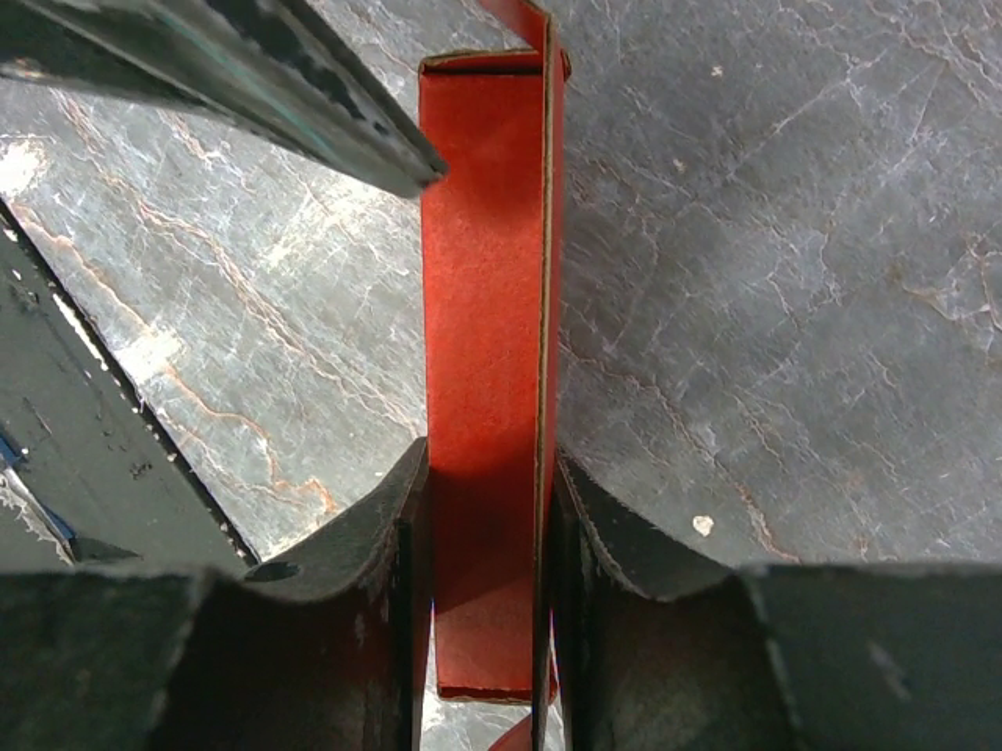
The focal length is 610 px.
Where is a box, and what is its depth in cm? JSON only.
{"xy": [486, 282], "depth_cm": 11.0}
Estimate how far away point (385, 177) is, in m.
0.079
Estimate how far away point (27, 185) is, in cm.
20.9
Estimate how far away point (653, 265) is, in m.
0.182
